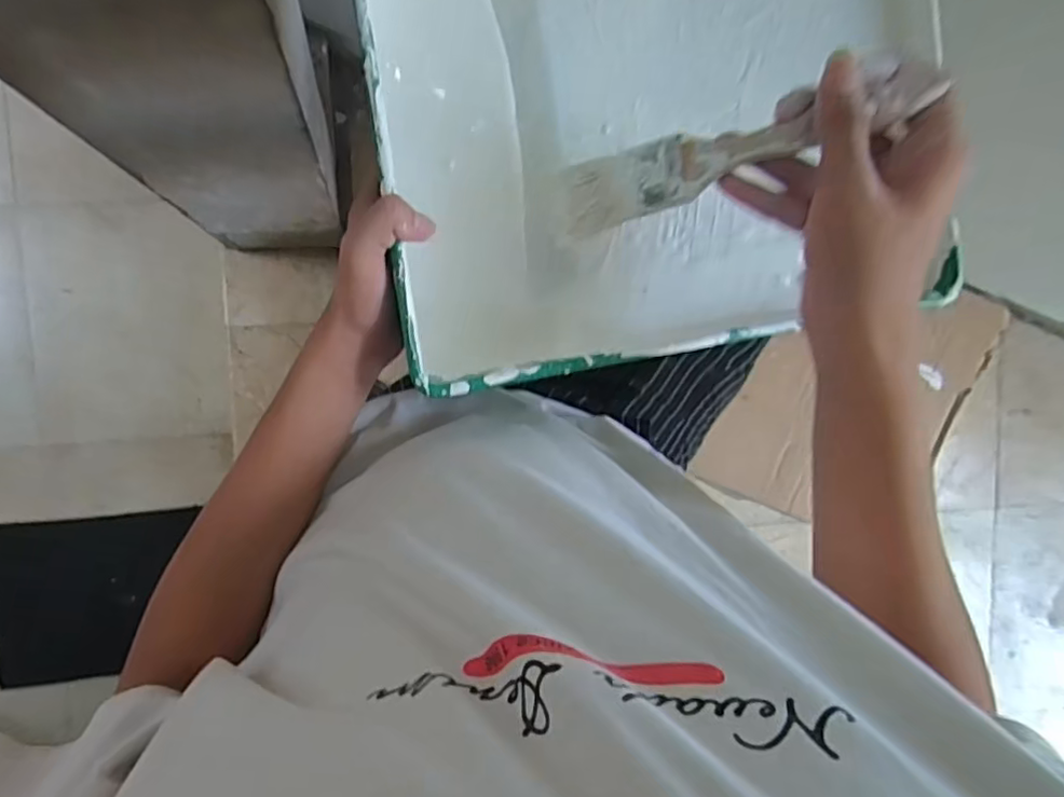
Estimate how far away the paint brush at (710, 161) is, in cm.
33.5
